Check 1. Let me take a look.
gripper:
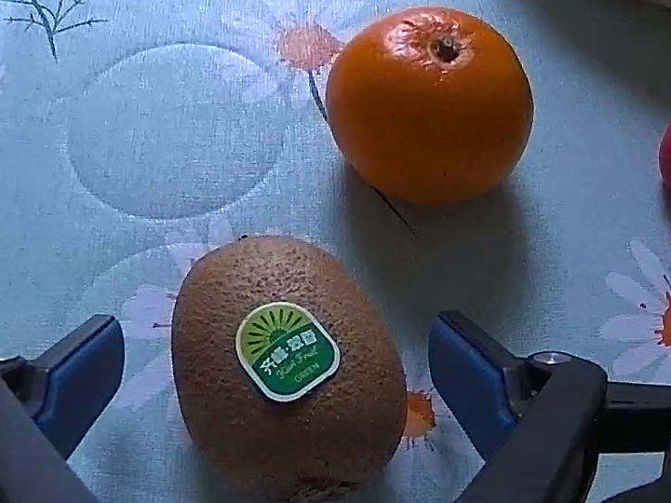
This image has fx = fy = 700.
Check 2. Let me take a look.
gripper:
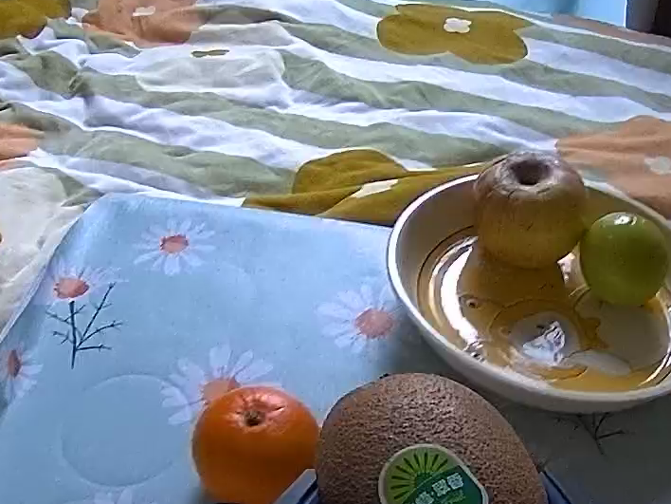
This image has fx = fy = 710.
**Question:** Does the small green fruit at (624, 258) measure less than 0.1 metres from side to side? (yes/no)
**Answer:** yes

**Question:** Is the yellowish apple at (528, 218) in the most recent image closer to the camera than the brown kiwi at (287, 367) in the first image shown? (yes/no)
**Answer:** no

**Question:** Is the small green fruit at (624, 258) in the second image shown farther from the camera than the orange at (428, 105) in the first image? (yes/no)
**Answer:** yes

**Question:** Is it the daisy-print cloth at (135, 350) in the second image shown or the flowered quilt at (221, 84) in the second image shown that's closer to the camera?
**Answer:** daisy-print cloth

